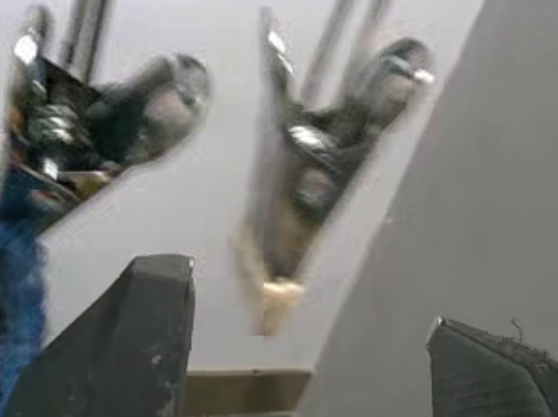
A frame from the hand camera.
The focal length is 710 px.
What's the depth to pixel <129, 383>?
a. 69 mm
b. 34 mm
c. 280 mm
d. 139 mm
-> a
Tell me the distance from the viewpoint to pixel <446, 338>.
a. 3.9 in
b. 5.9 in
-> a
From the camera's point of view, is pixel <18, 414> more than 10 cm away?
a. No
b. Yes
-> a
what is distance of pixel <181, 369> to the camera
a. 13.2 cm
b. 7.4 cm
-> b
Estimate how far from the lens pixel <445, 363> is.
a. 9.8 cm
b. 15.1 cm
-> a
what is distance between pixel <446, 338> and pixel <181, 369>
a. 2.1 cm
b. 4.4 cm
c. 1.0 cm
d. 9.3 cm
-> b
